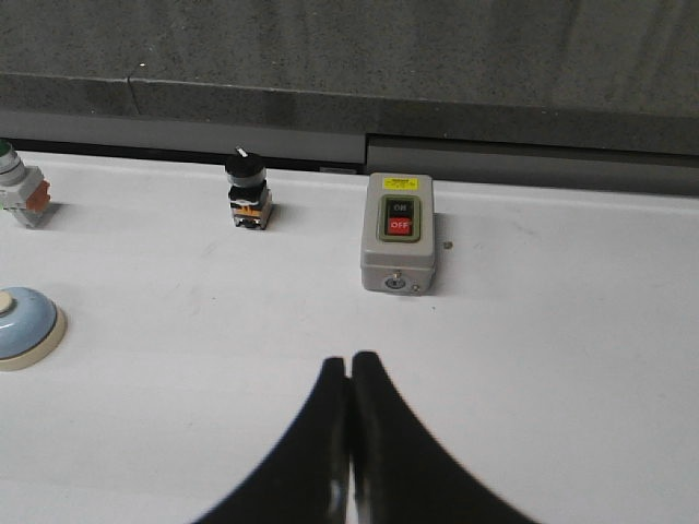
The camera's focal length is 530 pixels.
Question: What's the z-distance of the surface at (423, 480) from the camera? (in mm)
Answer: 69 millimeters

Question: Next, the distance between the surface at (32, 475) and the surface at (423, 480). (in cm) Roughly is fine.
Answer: 38 centimeters

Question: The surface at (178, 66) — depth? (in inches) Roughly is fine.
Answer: 21 inches

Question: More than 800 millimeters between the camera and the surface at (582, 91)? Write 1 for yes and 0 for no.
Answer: 0

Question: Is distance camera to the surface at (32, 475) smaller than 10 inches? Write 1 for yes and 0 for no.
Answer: 0

